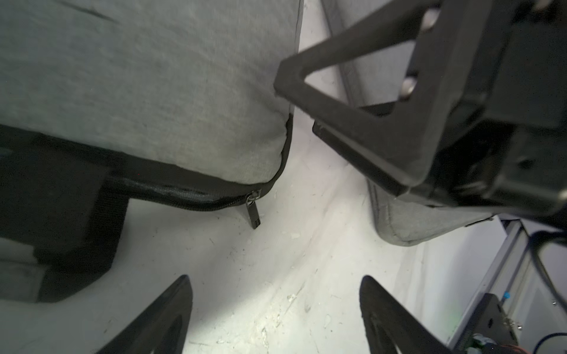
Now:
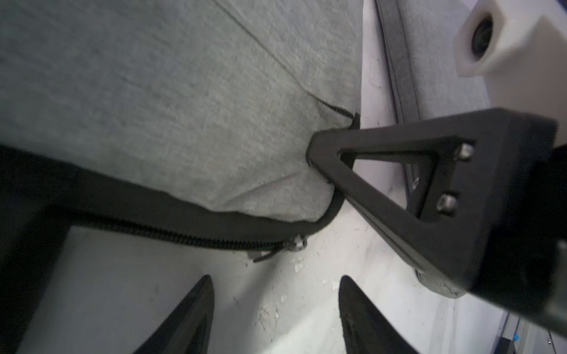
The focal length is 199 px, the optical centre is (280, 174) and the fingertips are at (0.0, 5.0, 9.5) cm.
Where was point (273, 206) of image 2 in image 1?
[238, 173]
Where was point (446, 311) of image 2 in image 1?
[414, 264]
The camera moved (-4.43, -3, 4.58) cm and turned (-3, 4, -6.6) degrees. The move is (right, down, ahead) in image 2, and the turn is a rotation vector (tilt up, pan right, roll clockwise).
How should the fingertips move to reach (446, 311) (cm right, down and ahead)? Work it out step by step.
In image 1: (414, 264)
Lens distortion: small
Without the rotation = (414, 264) rotated by (3, -4, 6.6) degrees = (382, 261)
Shift in x = 382 - 446 = -64 px
Pixels from centre = 382 - 280 = 102 px
Depth = (focal length * move right - pixels from centre * move ahead) / shift = (199 * (-4.43) - 102 * 4.58) / (-64) = (-881.57 - 467.16) / (-64) = -1348.73 / (-64) = 21.1 cm
Right of the camera ~ 17.8 cm
Down from the camera ~ 13.7 cm
Offset = (right, down, depth) - fingertips = (17.8, 13.7, 21.1) - (0.0, 5.0, 9.5) = (17.8, 8.7, 11.6) cm
Between the fingers? no
